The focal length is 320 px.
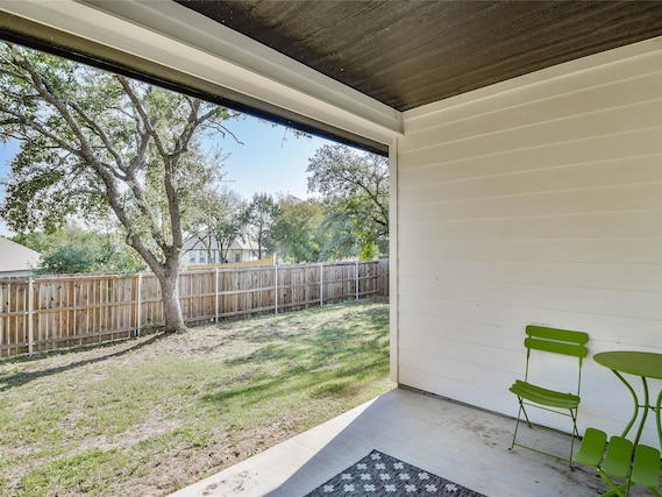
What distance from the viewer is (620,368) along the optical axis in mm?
1581

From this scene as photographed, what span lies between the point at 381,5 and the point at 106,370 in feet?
14.5

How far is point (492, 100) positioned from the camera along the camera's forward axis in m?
2.57

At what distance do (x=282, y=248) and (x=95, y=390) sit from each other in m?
9.40

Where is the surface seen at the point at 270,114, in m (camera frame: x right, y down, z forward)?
(-0.43, -0.97, 2.35)

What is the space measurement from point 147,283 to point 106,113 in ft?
8.02

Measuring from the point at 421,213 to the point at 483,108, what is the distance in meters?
1.01

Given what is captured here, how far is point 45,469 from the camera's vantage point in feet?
7.09

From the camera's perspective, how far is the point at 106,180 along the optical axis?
14.5 ft

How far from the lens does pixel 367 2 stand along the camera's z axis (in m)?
1.57

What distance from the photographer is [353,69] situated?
2.24m

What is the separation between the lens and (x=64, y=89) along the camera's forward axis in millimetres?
3894

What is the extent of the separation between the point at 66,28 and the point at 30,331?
3839 millimetres

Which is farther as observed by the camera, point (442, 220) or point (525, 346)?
point (442, 220)

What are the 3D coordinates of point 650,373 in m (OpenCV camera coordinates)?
(1.56, 0.61, 1.50)

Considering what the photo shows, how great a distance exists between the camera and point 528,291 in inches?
94.3

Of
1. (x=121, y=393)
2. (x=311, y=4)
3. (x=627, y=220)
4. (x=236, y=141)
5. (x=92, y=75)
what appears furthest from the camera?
(x=236, y=141)

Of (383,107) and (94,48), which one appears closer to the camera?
(94,48)

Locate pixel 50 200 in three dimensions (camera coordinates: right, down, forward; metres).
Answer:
(-3.36, -0.57, 4.04)

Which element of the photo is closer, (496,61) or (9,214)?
(496,61)

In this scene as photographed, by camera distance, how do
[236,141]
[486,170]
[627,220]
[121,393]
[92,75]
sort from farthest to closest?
[236,141]
[92,75]
[121,393]
[486,170]
[627,220]

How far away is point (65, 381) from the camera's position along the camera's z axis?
3478 millimetres

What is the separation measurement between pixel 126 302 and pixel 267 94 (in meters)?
4.15
